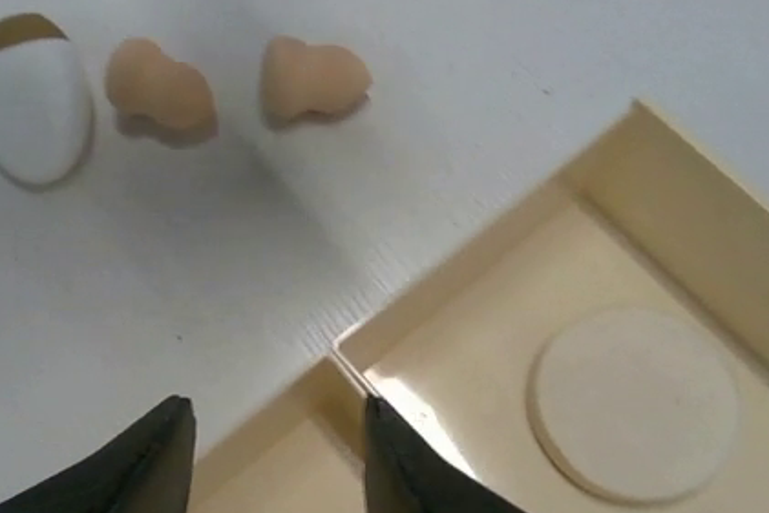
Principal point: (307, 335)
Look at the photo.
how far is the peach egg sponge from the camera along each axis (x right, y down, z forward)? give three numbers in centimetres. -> (0.2, -12.7, 35.4)
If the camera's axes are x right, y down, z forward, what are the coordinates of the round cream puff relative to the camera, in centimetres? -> (14.2, 3.0, 31.0)
